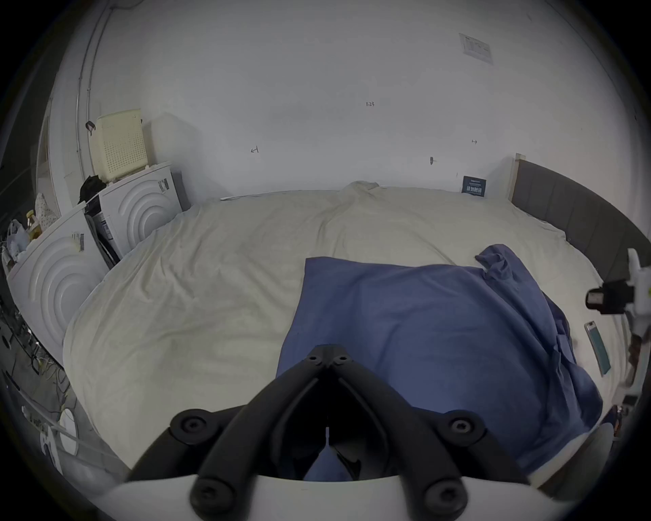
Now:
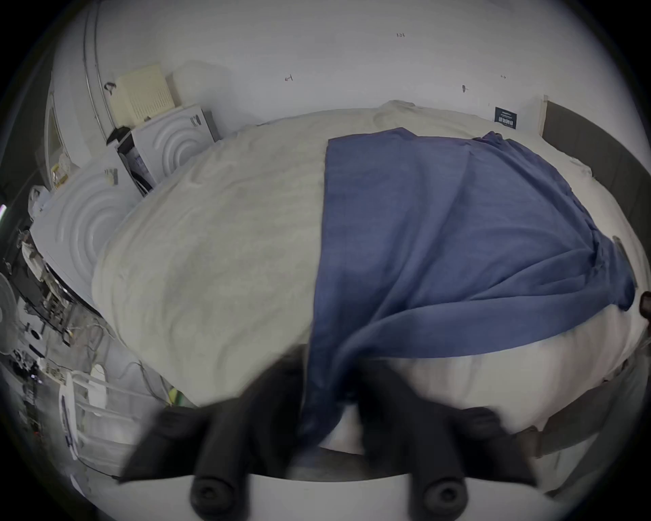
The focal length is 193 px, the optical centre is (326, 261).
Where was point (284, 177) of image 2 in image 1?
[211, 337]
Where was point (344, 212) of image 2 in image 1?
hidden
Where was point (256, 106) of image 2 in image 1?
[223, 176]
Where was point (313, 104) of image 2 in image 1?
[277, 180]
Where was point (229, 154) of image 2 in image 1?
[179, 256]
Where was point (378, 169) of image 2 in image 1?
[298, 345]
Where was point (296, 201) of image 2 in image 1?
[217, 382]
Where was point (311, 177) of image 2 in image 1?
[234, 347]
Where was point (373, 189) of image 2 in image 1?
hidden
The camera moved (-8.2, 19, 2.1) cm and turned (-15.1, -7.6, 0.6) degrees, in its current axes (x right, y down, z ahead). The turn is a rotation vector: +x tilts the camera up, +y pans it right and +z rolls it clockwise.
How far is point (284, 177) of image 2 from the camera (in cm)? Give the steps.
Same point in image 1: (211, 337)
Lens distortion: too large to triangulate
Depth by eye ≈ 29.7 cm
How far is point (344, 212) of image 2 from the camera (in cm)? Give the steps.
Same point in image 1: hidden, so can't triangulate
Depth by eye ≈ 21.4 cm
